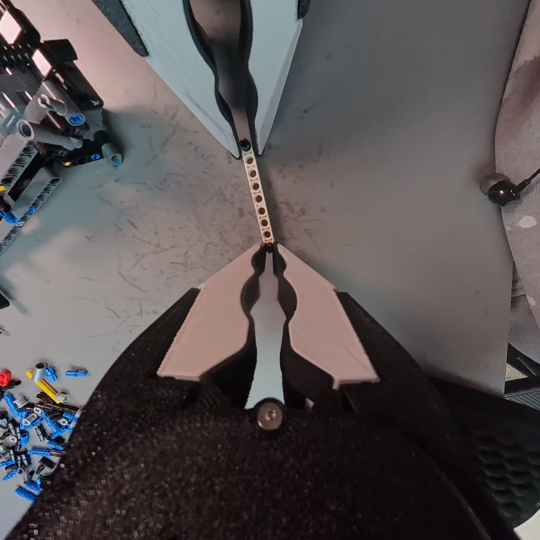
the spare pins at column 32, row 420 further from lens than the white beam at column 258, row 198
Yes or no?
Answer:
Yes.
